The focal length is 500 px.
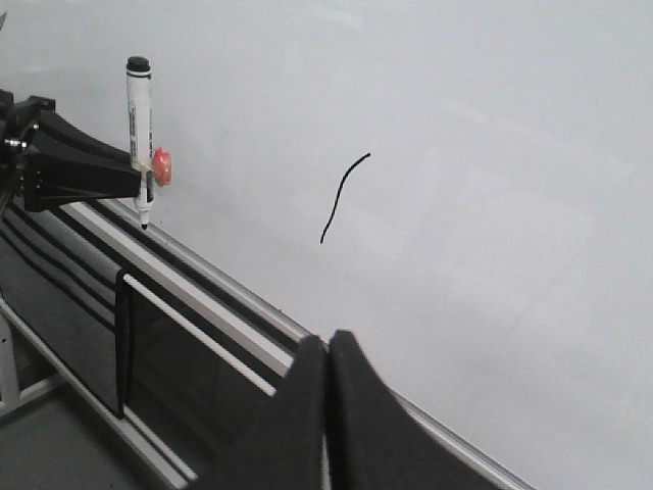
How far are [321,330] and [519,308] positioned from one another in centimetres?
19.1

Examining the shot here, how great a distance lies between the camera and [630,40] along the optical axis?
0.850 ft

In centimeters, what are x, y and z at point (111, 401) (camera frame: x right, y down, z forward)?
(-35.4, 27.1, 81.6)

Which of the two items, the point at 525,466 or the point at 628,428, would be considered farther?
the point at 525,466

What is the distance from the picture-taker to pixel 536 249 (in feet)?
1.06

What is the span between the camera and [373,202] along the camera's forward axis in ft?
1.27

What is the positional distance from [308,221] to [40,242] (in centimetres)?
55.5

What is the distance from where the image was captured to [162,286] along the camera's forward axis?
631mm

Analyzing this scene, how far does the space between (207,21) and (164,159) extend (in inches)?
6.20

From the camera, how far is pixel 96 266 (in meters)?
0.70

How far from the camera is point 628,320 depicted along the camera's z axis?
12.00 inches

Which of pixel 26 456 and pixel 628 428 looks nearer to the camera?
pixel 628 428

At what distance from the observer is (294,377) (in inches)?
3.57

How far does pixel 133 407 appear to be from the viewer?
2.657ft

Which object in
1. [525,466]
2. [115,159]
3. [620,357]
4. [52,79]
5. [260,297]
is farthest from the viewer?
[52,79]

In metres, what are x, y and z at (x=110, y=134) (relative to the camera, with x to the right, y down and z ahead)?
(-0.254, -0.115, 0.581)

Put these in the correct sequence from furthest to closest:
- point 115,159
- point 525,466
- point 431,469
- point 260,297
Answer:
point 260,297, point 525,466, point 115,159, point 431,469

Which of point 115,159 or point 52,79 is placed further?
point 52,79

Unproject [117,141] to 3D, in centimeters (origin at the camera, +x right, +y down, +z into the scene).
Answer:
(-24.4, -10.7, 57.8)

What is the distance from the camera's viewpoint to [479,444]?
40.2 cm

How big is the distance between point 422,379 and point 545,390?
98 millimetres

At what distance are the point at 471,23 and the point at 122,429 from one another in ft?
2.64

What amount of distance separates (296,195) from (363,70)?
126 mm
